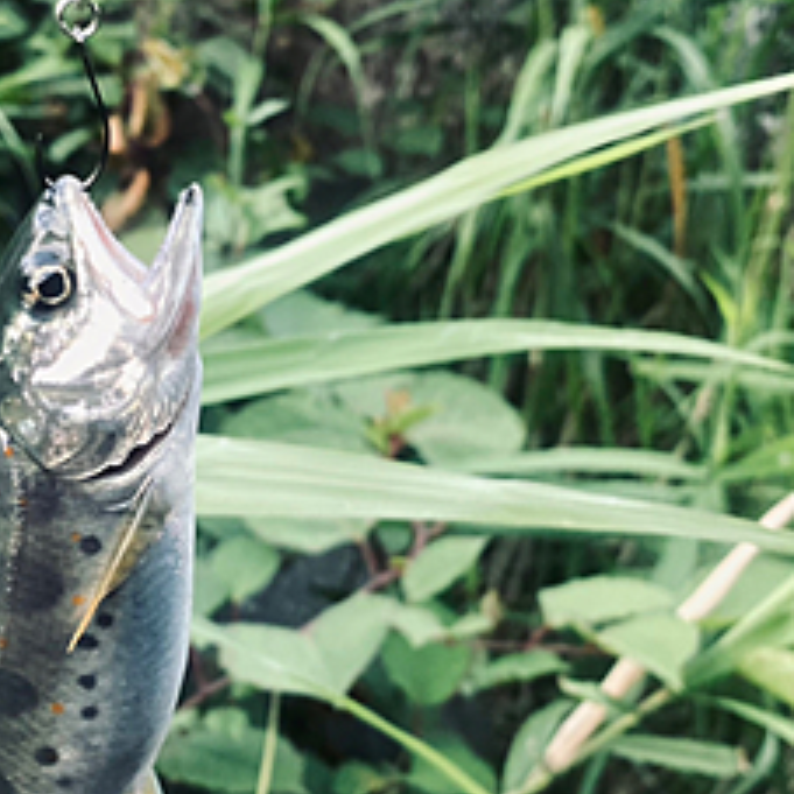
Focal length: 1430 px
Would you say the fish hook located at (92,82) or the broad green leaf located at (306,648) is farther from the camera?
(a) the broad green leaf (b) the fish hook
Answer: a
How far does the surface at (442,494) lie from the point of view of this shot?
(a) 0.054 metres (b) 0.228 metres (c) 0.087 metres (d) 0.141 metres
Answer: b
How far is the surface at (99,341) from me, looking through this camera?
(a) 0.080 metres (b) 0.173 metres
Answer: b
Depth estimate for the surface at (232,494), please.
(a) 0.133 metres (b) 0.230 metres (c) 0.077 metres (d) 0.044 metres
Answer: b
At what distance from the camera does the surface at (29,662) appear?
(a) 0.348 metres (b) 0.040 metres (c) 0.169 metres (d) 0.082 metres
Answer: c
